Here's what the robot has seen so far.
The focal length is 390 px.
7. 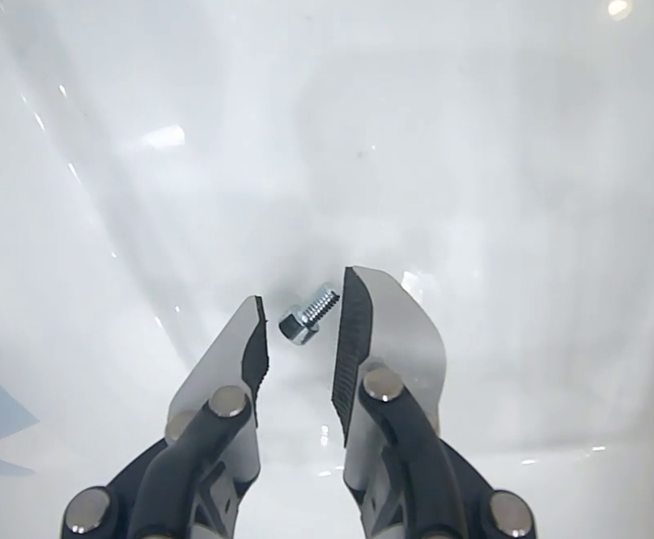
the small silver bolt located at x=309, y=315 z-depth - 140mm
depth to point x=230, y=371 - 94mm
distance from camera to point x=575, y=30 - 90mm
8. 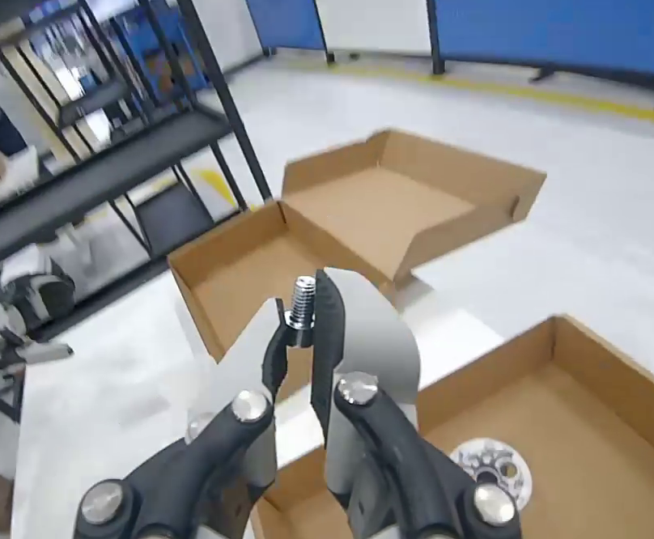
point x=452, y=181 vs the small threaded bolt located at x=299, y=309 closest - the small threaded bolt located at x=299, y=309
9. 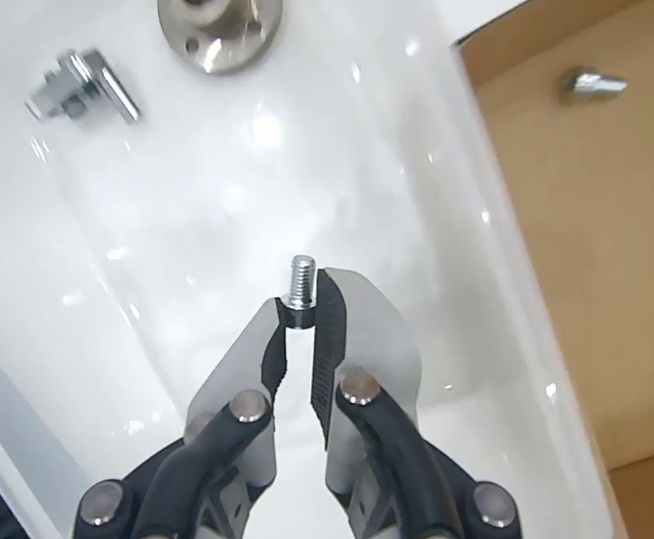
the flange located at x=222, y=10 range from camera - 161mm
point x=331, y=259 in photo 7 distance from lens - 130mm
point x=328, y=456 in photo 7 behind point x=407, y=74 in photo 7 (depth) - 87mm
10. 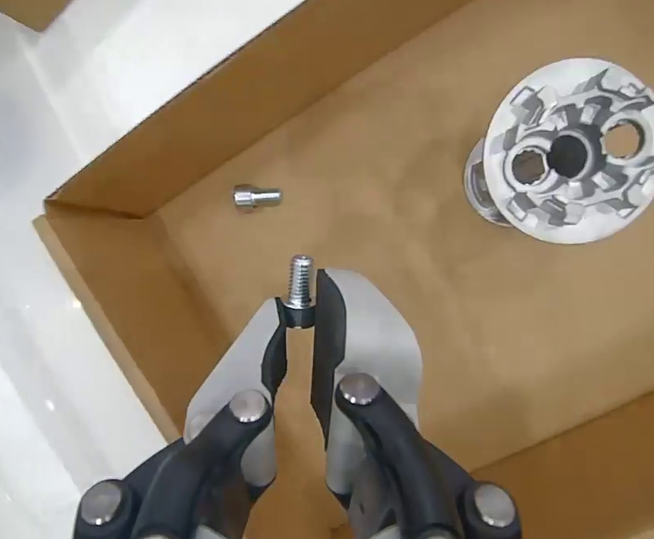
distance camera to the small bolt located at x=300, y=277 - 124mm
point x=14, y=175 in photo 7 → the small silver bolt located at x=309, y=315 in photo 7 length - 111mm
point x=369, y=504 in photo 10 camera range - 79mm
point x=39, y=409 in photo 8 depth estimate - 536mm
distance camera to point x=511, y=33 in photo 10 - 169mm
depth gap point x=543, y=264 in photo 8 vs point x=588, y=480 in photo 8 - 891mm
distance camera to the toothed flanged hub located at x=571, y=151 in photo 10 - 126mm
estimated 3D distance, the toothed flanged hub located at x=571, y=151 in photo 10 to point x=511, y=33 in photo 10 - 79mm
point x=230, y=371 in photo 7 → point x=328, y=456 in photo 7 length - 116mm
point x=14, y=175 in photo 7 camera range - 125mm
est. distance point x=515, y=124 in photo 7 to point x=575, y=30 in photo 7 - 24mm
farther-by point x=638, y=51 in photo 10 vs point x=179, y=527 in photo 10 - 106mm
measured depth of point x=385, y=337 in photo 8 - 98mm
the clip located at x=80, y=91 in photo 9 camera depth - 183mm
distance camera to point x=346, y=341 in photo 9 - 96mm
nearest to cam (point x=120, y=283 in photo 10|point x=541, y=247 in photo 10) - point x=120, y=283 in photo 10
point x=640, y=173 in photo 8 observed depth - 1350mm
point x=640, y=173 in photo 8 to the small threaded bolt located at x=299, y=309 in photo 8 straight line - 1701mm
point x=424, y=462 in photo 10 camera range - 71mm
